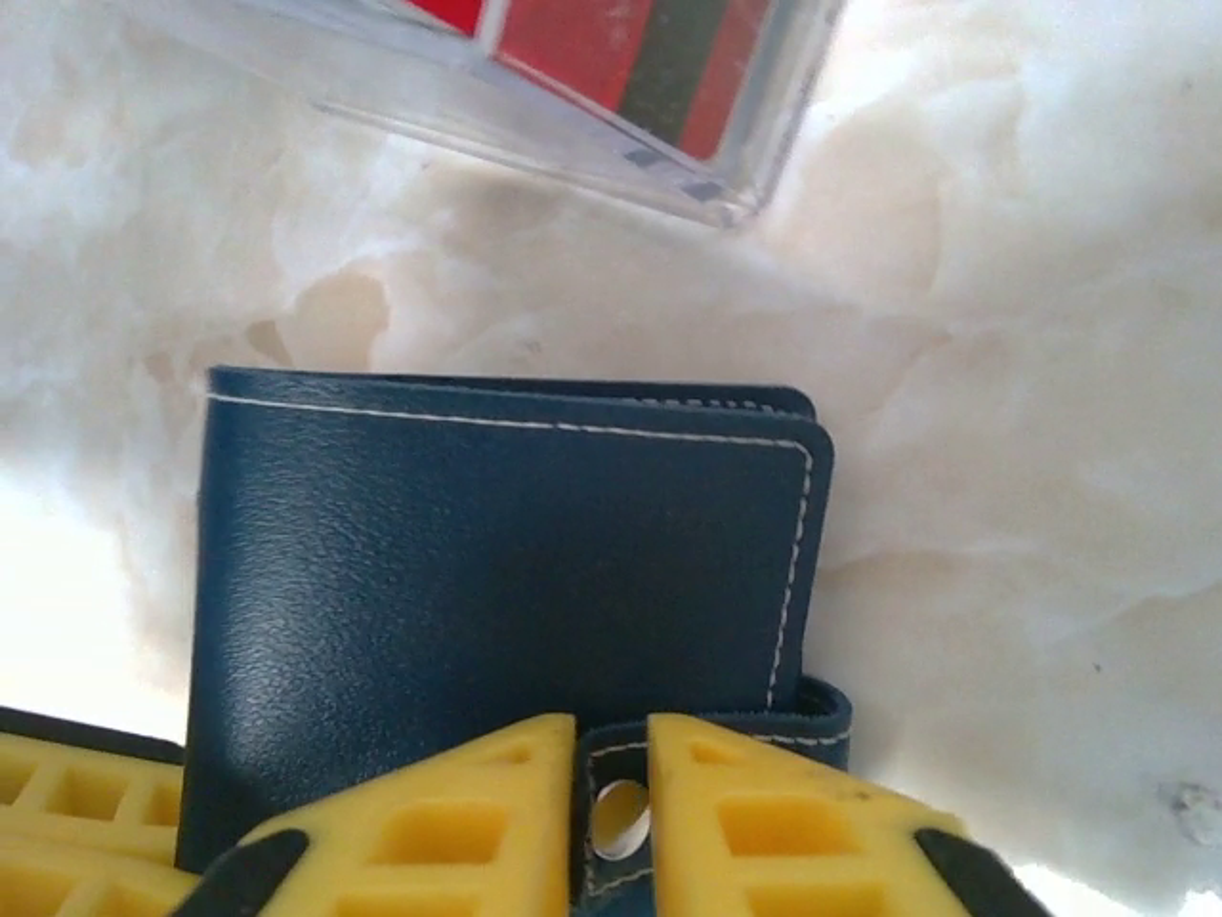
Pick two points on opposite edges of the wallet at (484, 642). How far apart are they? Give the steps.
Actual size ≈ 7.3 cm
Opposite edges: (195, 632), (800, 653)
Size in the image = √((800 - 195)² + (653 - 632)²) = 605 px
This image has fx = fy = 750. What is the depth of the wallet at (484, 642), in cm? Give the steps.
Distance = focal length · actual size / size in the image = 750 · 7.3 / 605 = 9.0 cm
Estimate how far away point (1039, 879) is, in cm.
9.9
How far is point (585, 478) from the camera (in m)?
0.088
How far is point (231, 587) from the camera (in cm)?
8.7
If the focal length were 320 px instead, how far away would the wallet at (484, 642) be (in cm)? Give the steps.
Distance = focal length · actual size / size in the image = 320 · 7.3 / 605 = 3.9 cm
